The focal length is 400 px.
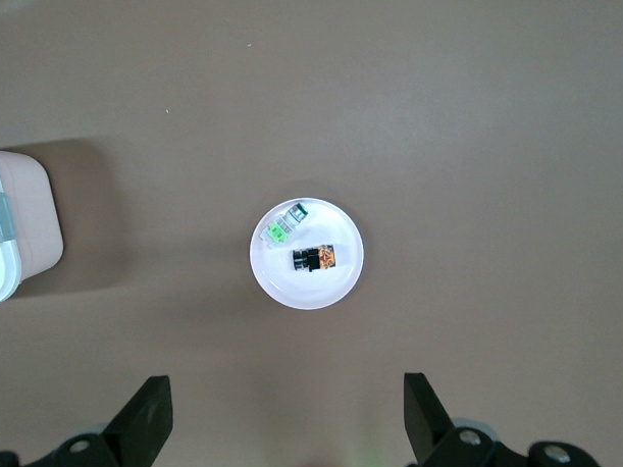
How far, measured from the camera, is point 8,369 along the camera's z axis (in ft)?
2.38

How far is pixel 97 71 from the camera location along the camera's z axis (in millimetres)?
633

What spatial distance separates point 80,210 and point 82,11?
0.32m

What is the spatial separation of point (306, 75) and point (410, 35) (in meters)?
0.17

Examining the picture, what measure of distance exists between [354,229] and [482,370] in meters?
0.33

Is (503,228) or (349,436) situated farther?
(349,436)

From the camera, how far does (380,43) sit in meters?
0.60

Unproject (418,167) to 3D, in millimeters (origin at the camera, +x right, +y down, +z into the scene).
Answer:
(169, -104, 625)

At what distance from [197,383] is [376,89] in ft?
1.94

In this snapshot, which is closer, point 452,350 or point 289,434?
point 452,350

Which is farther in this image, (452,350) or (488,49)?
(452,350)

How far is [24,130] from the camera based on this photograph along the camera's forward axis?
65.5cm

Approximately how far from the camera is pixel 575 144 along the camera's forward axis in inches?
23.81

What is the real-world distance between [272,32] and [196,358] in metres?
0.56

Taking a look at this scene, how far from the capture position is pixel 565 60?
58.8 centimetres

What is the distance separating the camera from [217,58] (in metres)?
0.62

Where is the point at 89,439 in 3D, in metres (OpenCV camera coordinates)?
(-0.061, 0.056, 0.106)

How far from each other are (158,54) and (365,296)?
513 millimetres

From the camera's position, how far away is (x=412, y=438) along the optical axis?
0.13 metres

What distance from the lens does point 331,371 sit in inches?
27.06

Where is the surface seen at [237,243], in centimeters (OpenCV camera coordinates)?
(-12.5, 1.6, 66.3)
